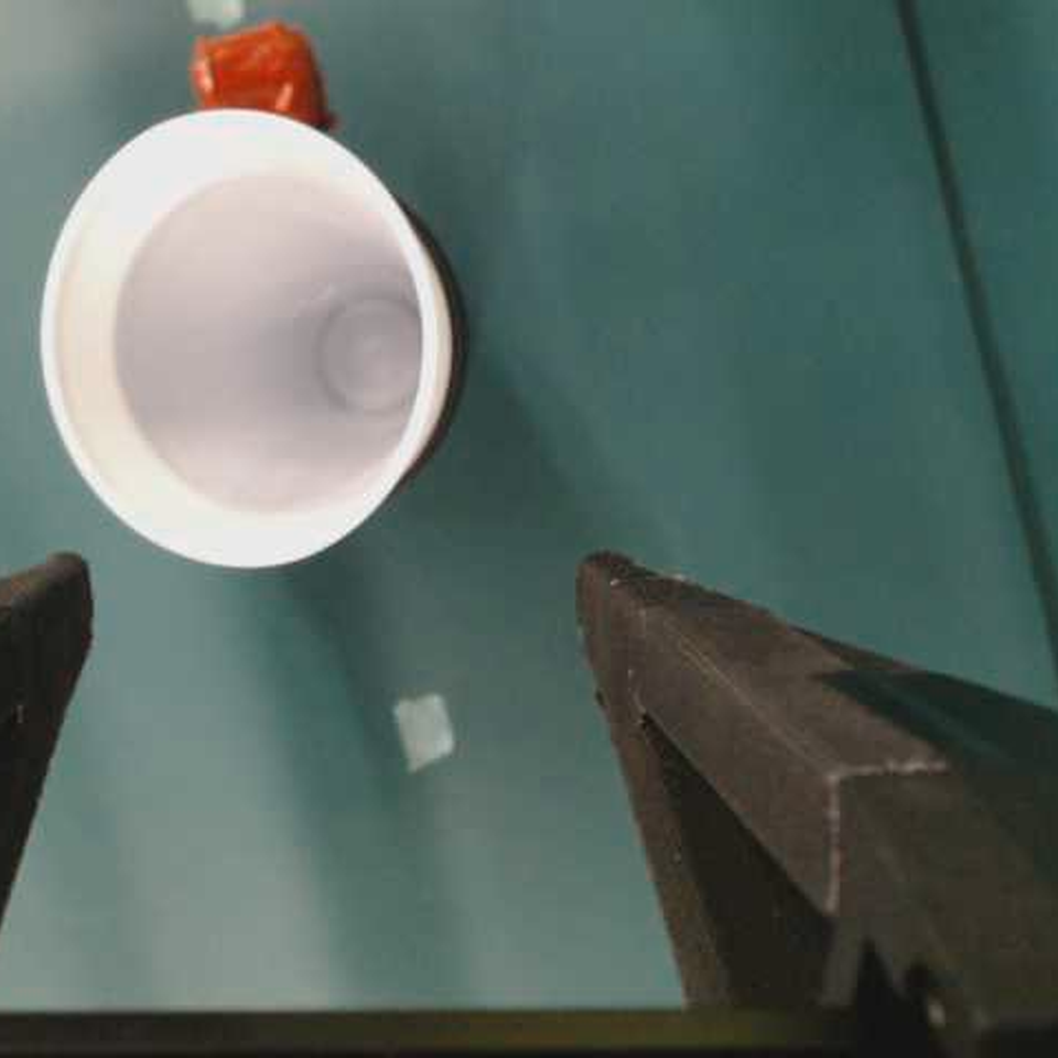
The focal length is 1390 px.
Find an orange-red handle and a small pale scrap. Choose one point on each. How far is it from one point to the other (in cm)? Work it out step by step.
Orange-red handle: pixel (258, 73), depth ≈ 26.2 cm
Small pale scrap: pixel (424, 730), depth ≈ 34.3 cm
Offset in the image plane ≈ 13.8 cm
Depth offset = 34.3 - 26.2 = 8.1 cm
Total distance = sqrt(offset in the image plane^2 + depth offset^2) = sqrt(13.8^2 + 8.1^2) = 16.0 cm
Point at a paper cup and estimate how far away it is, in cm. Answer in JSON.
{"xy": [250, 331], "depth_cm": 30.6}
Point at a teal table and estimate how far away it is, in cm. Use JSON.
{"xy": [717, 265], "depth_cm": 33.0}
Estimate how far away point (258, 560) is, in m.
0.25
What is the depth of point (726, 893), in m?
0.10
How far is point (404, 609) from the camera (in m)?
0.34
